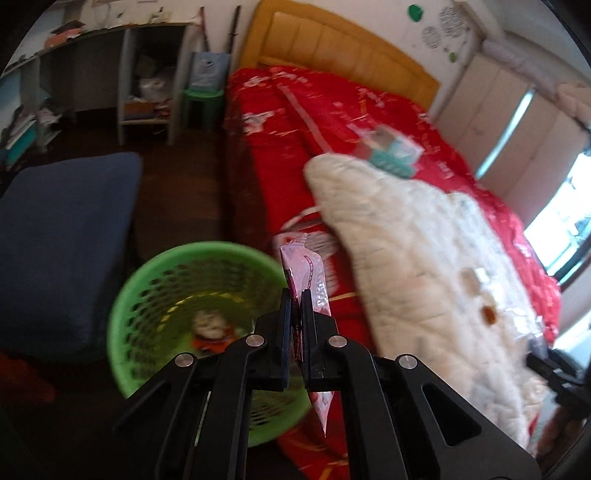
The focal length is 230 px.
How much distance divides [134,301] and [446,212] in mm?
682

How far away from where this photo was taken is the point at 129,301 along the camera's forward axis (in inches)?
8.69

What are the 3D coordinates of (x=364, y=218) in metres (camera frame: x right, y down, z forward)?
(0.104, -0.031, 0.341)

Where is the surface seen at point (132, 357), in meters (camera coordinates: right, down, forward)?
(-0.210, 0.152, 0.205)

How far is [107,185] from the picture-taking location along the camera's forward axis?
310 mm

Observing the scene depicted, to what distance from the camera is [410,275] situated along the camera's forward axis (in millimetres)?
269

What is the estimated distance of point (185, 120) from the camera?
1241 millimetres

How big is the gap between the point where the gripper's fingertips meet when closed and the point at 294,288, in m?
0.02

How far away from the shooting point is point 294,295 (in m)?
0.11

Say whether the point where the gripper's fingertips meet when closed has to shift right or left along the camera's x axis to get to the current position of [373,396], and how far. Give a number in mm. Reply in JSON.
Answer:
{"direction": "right", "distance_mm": 22}

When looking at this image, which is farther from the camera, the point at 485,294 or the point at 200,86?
the point at 200,86

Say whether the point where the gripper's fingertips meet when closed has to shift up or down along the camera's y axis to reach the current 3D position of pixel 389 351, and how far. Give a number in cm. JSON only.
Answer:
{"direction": "down", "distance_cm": 9.2}

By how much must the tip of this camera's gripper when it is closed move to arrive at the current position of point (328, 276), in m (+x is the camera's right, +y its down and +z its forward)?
(0.044, 0.019, 0.192)

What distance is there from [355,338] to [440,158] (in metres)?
1.39

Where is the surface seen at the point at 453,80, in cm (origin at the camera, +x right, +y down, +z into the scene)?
(163.0, -165.2, 151.1)

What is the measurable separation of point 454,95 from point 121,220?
9.052ft

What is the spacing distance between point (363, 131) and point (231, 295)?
0.71 meters

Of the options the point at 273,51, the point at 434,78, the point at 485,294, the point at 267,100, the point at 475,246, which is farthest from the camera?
the point at 434,78

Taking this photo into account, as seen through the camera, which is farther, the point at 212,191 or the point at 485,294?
the point at 212,191

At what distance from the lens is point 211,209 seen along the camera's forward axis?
37.48 inches

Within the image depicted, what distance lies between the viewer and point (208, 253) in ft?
0.97

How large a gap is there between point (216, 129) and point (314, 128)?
1.15 m

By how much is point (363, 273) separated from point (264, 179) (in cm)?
29.6

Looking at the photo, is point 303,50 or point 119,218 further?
point 303,50

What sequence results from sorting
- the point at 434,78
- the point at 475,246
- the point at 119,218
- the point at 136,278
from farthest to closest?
the point at 434,78
the point at 475,246
the point at 119,218
the point at 136,278

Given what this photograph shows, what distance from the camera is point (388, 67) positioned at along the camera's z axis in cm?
134.5

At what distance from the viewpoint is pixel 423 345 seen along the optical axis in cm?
20.8
